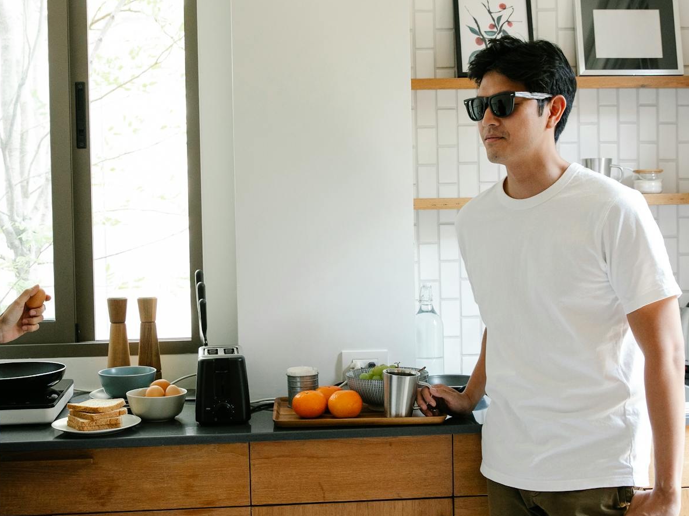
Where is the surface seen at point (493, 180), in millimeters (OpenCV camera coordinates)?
(565, -295, 2924)

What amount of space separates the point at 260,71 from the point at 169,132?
55 cm

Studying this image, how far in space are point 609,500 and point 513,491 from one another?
0.24 meters

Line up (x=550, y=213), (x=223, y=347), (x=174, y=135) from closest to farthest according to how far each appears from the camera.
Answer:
1. (x=550, y=213)
2. (x=223, y=347)
3. (x=174, y=135)

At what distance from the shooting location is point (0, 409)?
222cm

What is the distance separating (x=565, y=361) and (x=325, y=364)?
40.1 inches

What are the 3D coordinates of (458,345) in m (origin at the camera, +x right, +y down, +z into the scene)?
(0.43, 0.34, 2.96)

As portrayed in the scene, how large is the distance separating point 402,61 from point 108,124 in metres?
1.15

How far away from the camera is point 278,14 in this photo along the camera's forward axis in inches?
101

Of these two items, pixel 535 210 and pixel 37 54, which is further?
pixel 37 54

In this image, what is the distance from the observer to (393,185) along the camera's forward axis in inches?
103

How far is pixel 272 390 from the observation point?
2604 mm

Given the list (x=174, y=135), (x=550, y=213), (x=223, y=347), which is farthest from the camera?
(x=174, y=135)

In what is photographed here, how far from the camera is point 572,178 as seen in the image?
6.02 ft

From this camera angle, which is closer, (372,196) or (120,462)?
(120,462)

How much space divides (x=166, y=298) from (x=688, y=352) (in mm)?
1991

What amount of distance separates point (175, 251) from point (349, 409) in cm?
110

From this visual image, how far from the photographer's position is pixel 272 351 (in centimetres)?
261

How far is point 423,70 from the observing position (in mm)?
2882

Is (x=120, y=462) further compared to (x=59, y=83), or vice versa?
(x=59, y=83)

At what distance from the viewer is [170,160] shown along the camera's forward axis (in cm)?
293

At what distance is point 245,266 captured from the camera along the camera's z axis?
2.59 metres

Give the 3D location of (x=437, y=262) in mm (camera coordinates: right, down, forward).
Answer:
(351, 15, 2933)
